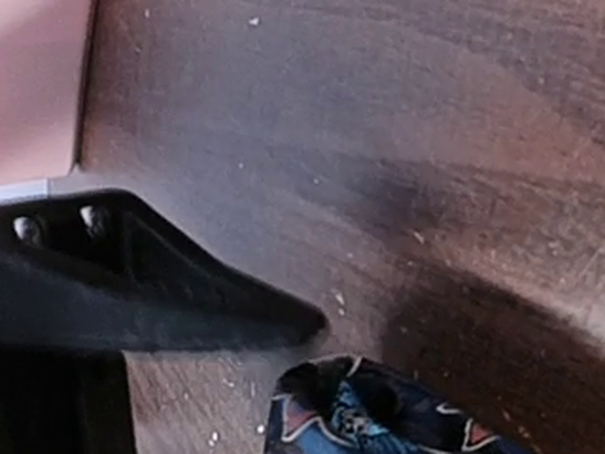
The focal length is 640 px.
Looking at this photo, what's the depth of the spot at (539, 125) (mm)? 100 mm
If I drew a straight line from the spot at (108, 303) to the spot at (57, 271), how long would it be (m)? 0.012 m
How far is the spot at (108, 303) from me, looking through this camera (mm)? 109 mm
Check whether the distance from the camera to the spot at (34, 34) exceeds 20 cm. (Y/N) Y
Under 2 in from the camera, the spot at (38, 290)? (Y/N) N
